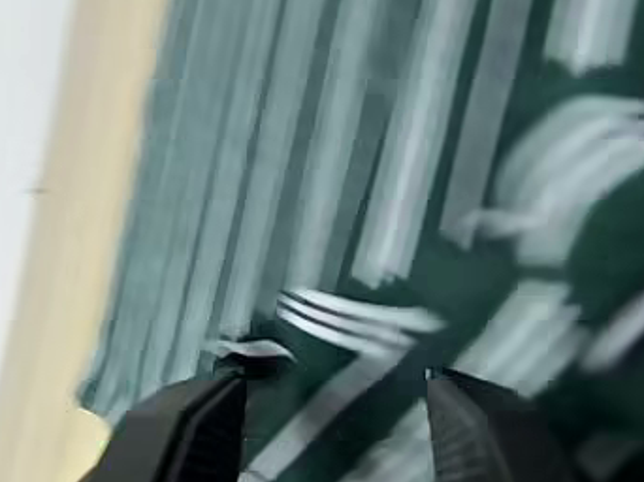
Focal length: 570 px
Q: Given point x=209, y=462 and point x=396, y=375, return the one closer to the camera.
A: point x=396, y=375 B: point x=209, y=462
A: B: point x=209, y=462
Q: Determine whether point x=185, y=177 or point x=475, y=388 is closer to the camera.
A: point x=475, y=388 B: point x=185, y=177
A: A: point x=475, y=388
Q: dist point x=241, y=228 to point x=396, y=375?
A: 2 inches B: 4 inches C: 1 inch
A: B: 4 inches
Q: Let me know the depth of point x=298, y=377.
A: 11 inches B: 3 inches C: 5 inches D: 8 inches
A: C: 5 inches
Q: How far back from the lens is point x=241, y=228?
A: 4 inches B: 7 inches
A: B: 7 inches
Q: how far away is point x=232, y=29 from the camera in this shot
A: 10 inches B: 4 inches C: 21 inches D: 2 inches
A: A: 10 inches
